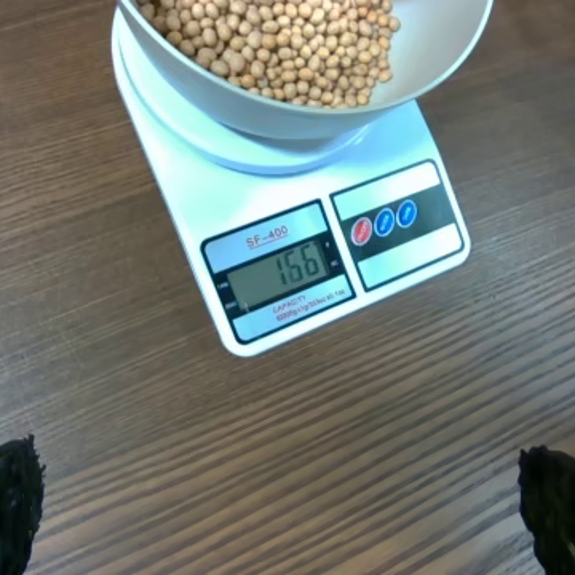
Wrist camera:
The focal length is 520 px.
(1) How far apart are the fingertips and the bowl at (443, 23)?
Solution: 22.9 cm.
(2) Left/right offset of the scale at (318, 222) with respect to the end effector?
Solution: Right: 1.3 cm.
